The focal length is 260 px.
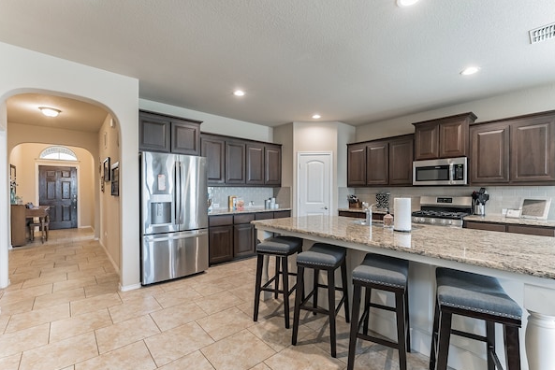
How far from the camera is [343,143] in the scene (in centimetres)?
545

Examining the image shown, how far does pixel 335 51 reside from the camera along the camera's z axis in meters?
2.58

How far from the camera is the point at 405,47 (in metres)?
2.47

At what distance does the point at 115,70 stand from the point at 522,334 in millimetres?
4350

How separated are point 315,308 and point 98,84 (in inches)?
133

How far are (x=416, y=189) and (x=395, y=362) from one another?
11.4 ft

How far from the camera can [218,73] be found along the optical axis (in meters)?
3.10

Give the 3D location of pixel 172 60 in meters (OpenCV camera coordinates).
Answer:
(-1.13, -1.35, 2.77)

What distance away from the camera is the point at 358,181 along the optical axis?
523 cm

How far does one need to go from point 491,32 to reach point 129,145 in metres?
3.92

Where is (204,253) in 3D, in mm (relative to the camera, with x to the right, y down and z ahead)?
(-1097, 1035, 3885)

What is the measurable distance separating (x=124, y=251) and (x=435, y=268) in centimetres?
336

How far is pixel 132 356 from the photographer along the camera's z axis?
77.9 inches

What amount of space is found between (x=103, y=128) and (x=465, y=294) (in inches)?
245

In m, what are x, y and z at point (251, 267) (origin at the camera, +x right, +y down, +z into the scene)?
(-0.43, 1.35, 4.21)

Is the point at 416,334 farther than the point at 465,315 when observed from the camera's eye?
Yes

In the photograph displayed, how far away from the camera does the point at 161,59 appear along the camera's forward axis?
9.01 ft

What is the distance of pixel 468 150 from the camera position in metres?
3.81

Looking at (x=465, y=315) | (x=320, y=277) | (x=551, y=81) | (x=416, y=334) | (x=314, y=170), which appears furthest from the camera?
(x=314, y=170)

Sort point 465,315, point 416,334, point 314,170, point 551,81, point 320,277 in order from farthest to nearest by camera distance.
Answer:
1. point 314,170
2. point 551,81
3. point 320,277
4. point 416,334
5. point 465,315

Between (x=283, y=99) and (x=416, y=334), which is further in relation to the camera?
(x=283, y=99)

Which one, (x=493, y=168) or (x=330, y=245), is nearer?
(x=330, y=245)

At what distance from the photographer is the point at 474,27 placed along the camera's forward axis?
84.5 inches
